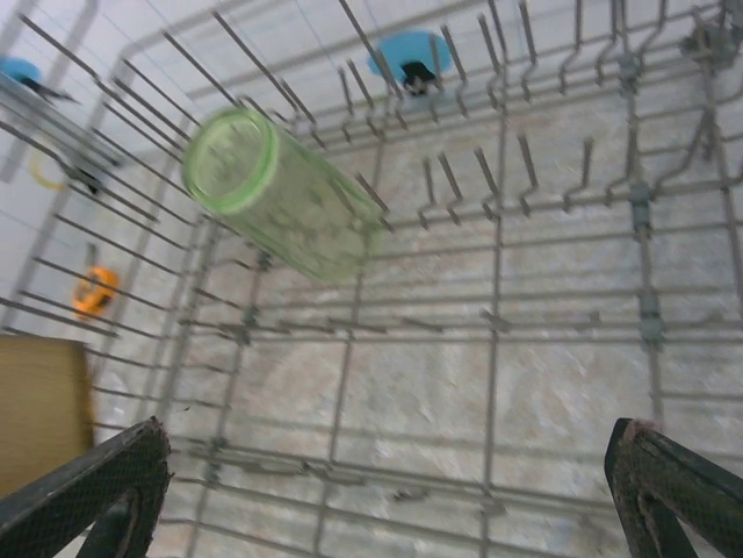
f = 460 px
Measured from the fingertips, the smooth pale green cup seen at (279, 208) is 19.0 centimetres away.
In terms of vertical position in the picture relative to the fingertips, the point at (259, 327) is further up.
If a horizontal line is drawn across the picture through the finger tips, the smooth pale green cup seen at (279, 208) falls above it.
